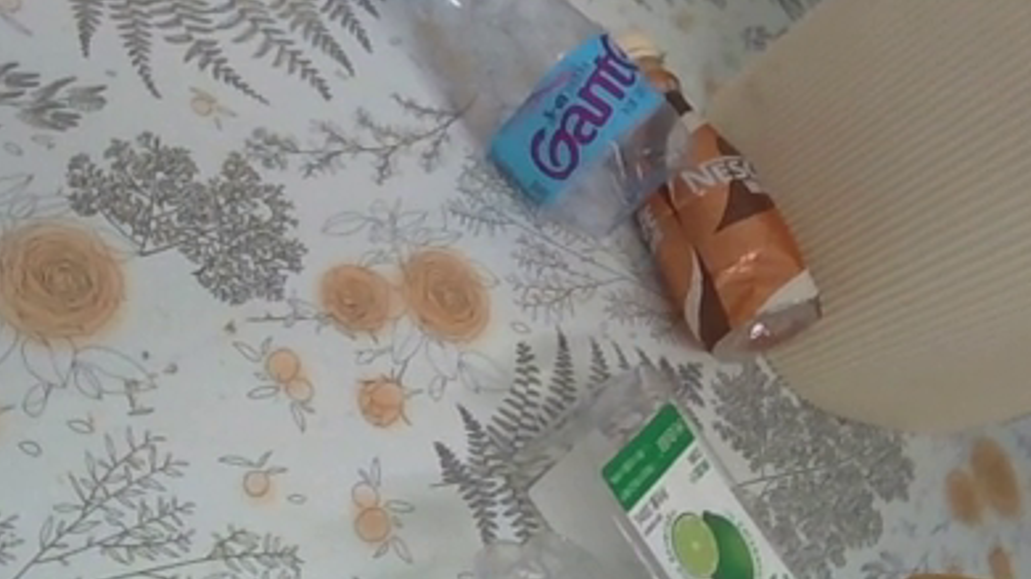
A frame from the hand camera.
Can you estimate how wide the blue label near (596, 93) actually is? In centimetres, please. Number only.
3.9
